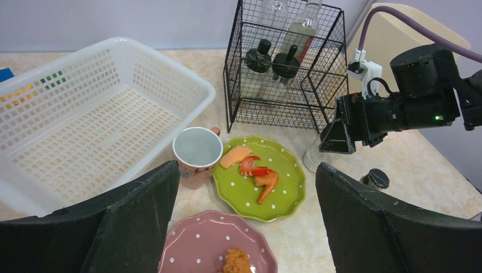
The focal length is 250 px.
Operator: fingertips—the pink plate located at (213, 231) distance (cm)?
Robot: approximately 30.4cm
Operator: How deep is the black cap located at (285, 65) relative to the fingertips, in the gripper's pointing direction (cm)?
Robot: approximately 37.9cm
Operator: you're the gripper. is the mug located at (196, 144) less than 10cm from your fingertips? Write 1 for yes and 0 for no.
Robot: 0
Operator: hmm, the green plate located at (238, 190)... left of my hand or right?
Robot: left
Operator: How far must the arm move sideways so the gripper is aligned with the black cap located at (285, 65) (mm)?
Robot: right: 87mm
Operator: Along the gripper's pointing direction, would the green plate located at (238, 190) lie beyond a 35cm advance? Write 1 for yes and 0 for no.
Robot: 0
